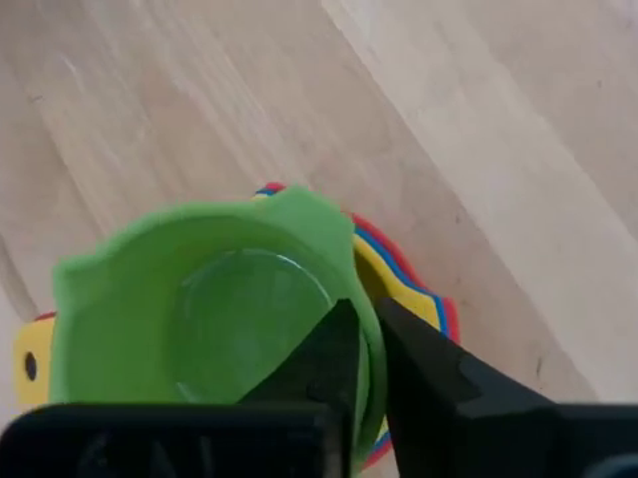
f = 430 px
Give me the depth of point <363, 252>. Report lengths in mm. Estimated at 121 mm.
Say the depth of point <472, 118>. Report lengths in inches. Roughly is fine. Close to 7 in.
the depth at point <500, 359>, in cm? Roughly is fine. About 17 cm from the camera.
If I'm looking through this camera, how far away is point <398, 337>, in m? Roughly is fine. I'd estimate 0.08 m.
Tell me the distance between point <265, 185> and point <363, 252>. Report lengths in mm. ~81 mm
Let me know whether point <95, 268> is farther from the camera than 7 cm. Yes.
